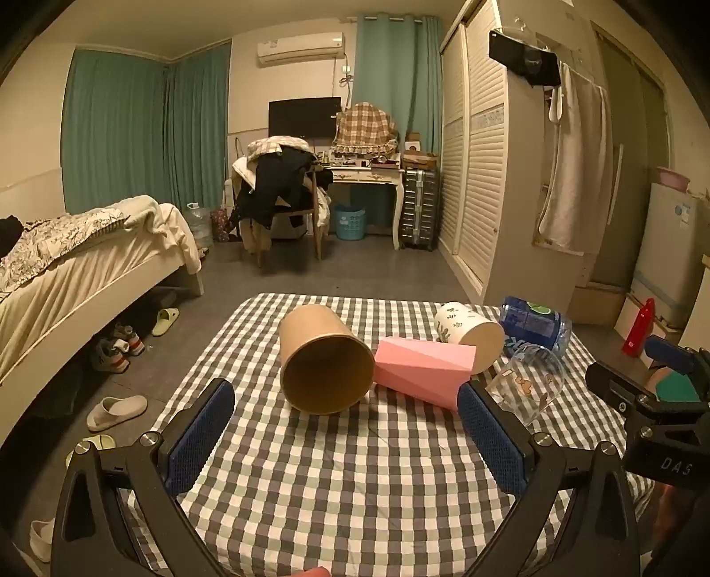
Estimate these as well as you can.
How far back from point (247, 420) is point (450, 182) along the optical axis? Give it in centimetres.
177.8

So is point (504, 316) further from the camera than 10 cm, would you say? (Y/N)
Y

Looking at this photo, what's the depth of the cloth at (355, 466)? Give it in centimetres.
19.8

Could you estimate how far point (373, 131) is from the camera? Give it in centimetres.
214.0

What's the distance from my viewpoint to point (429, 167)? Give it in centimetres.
206.6

